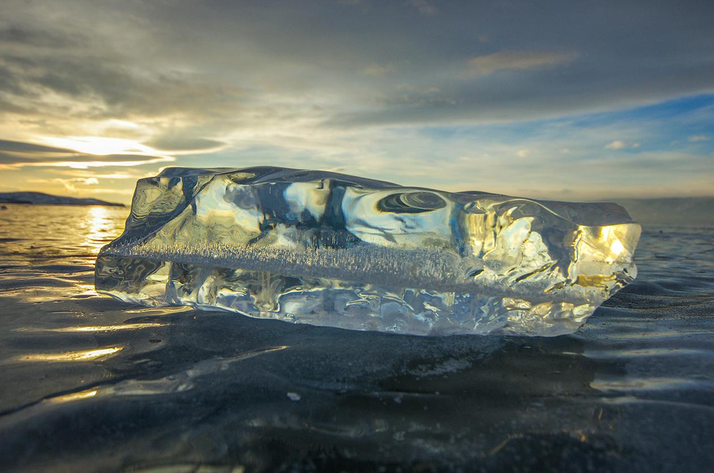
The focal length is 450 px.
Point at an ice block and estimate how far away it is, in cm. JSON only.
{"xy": [365, 252], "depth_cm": 48.5}
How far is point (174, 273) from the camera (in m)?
0.545
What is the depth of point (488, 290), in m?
0.473
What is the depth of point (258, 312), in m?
0.502
